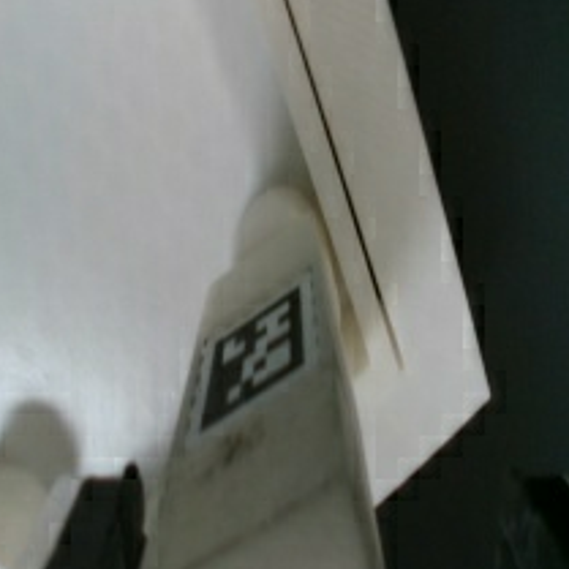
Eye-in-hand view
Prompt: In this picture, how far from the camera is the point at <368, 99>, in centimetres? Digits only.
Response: 10.9

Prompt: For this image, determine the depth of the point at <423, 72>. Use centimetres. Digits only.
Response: 13.4

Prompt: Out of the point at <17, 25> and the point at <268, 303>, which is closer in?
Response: point at <268, 303>

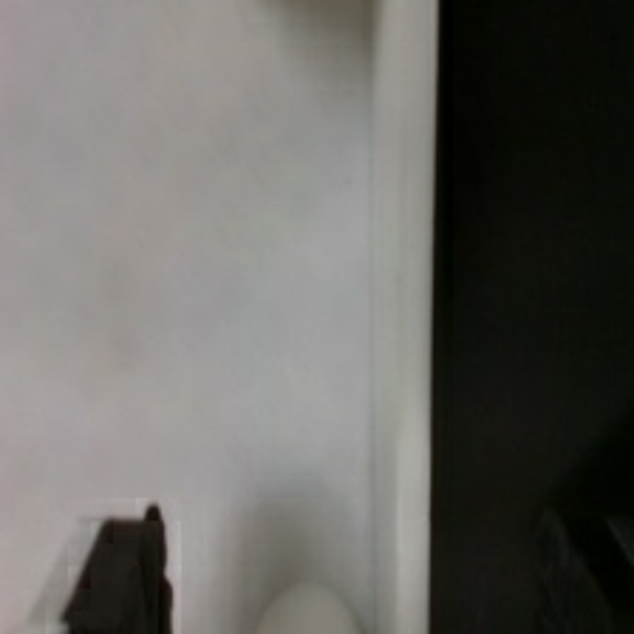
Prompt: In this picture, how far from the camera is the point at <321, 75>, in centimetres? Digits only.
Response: 10.5

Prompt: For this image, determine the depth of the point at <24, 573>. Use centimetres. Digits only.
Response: 12.0

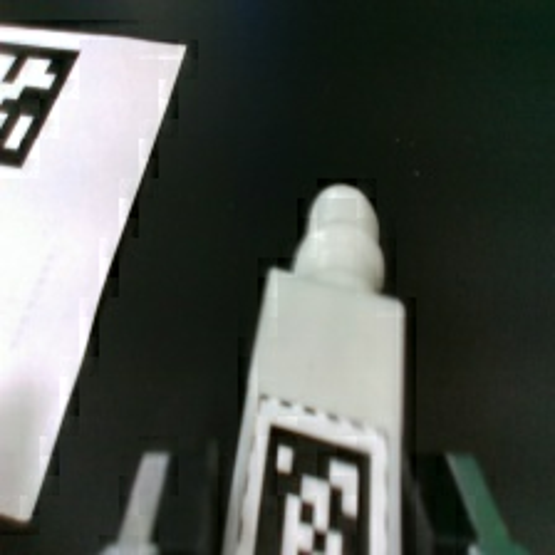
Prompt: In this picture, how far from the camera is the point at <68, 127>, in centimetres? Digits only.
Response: 16.4

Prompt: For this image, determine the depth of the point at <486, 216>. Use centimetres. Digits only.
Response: 14.0

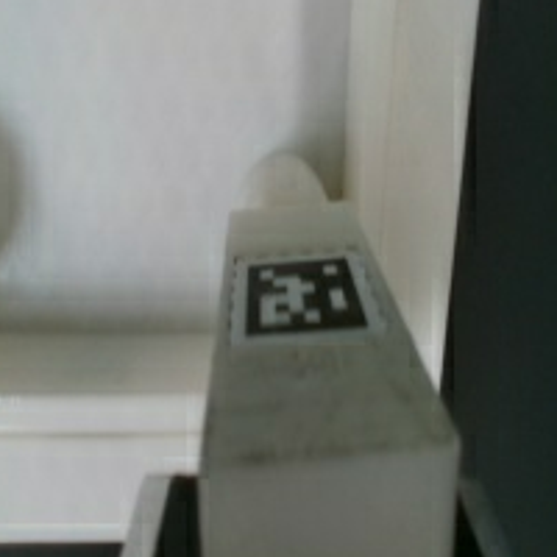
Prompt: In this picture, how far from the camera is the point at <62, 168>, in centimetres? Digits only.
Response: 13.4

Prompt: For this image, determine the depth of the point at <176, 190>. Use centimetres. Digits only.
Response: 13.8

